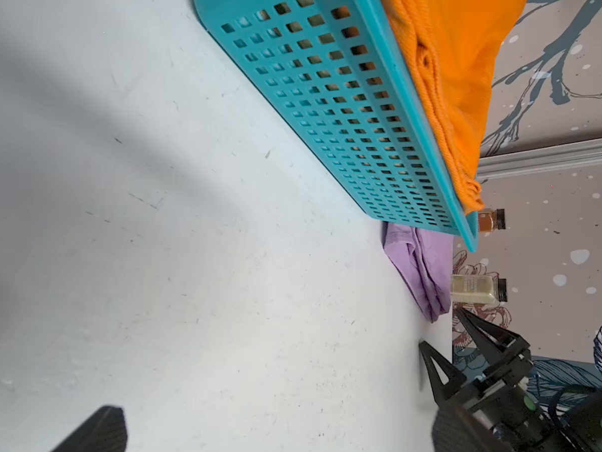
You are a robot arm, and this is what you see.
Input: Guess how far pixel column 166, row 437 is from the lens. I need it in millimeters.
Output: 161
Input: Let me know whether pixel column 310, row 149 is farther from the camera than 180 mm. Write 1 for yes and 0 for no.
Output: 1
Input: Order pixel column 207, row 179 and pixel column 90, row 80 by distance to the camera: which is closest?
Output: pixel column 90, row 80
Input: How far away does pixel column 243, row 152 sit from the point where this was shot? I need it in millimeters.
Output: 220
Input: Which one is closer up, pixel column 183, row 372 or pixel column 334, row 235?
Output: pixel column 183, row 372
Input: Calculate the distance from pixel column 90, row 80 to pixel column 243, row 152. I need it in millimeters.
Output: 96
